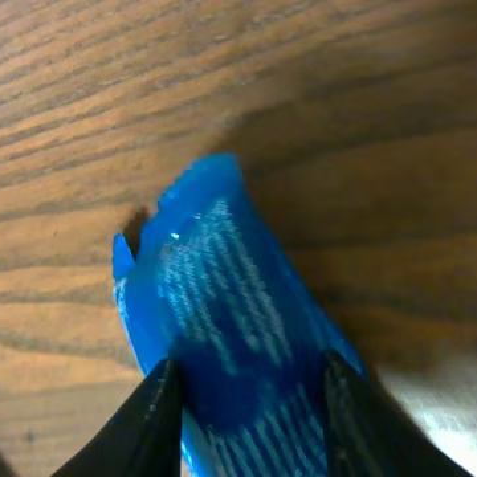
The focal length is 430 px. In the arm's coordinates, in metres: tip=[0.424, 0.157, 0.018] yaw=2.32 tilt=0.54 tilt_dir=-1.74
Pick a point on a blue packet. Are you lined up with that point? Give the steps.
Blue packet: pixel (220, 312)
Going straight down, the gripper lands at: (237, 394)
Error right in the picture ≈ -0.002 m
Error up in the picture ≈ 0.020 m
Picture right, in the arm's axes = (cos(yaw), sin(yaw)) = (cos(2.32), sin(2.32)) = (-0.681, 0.732)
Picture up, in the arm's axes = (-sin(yaw), cos(yaw)) = (-0.732, -0.681)
Move = error right × picture right + error up × picture up = -0.002 × (-0.681, 0.732) + 0.020 × (-0.732, -0.681) = (-0.013, -0.015) m
Goal = tip + move = (0.424, 0.157) + (-0.013, -0.015) = (0.411, 0.142) m
Distance to move = √((-0.013)² + (-0.015)²) = 0.01985 m
Lined up (within 0.02 m)? 0.01985 < 0.02, so yes
